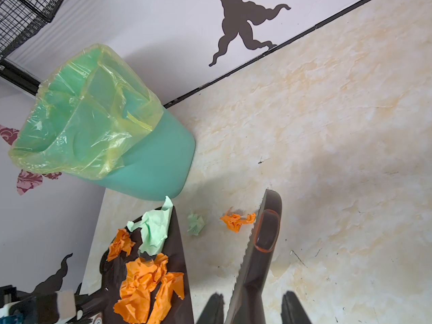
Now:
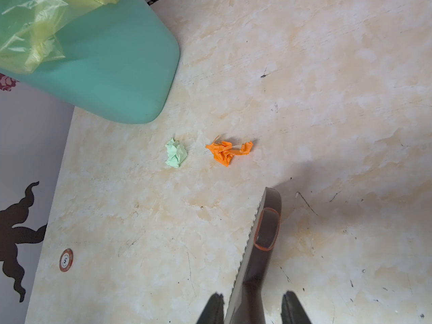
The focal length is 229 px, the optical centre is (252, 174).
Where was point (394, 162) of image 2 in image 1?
[356, 224]
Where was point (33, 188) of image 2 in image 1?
[67, 259]
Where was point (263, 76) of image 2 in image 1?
[259, 163]
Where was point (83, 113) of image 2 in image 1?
[115, 193]
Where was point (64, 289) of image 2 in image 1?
out of view
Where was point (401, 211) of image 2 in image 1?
[364, 260]
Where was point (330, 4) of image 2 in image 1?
[303, 113]
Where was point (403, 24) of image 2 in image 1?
[351, 128]
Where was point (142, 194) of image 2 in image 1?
hidden
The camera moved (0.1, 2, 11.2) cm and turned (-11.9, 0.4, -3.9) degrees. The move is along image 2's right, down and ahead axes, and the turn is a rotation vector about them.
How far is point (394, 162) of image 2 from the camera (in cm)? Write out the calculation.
Match in image 1: (356, 224)
Lens distortion: small
Corrected for the turn = (356, 224) rotated by (11.9, -0.4, 3.9) degrees = (349, 182)
Parallax in x = 349 - 394 = -45 px
Pixels from centre = 349 - 252 = 97 px
Depth = (focal length × move right - pixels from centre × move ahead) / parallax = (229 × 0.1 - 97 × 11.2) / (-45) = (22.9 - 1086.4) / (-45) = -1063.5 / (-45) = 23.6 cm
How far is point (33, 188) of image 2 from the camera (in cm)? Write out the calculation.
Match in image 1: (67, 259)
Lens distortion: small, but non-square pixels can throw off triangulation
Depth by eye ≈ 55.7 cm
